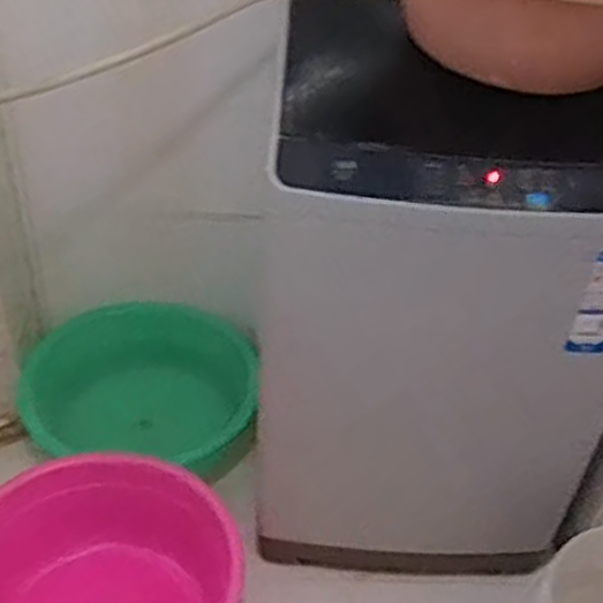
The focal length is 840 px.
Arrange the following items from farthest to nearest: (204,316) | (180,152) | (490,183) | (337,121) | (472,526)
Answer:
(204,316) > (180,152) > (472,526) > (337,121) > (490,183)

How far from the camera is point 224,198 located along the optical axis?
1.680 meters

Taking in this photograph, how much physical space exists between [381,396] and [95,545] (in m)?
0.648

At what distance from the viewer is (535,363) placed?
4.051 ft

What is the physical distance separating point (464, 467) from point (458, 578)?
29.4 centimetres

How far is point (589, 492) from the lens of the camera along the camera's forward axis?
1447 millimetres

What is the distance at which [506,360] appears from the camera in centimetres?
124.2

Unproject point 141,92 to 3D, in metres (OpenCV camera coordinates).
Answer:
(-0.294, -0.381, 1.577)

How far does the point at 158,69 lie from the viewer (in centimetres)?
154.9

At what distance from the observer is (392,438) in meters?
1.361

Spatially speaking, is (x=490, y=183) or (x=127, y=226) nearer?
(x=490, y=183)

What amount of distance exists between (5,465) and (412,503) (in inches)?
34.30

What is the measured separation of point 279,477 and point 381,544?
0.712 ft

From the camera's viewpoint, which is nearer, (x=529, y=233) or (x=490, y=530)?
(x=529, y=233)

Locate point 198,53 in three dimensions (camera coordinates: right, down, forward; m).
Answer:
(-0.180, -0.435, 1.518)

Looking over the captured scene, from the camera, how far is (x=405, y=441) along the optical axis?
4.470ft

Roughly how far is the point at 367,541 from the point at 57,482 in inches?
22.26

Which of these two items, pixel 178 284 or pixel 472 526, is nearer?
pixel 472 526

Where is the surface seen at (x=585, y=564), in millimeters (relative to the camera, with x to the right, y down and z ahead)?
(442, 410, 1285)

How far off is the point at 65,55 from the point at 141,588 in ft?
3.247

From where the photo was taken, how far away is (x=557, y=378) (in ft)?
4.085

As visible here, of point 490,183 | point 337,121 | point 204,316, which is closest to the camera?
point 490,183

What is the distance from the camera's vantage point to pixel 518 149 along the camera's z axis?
3.747ft
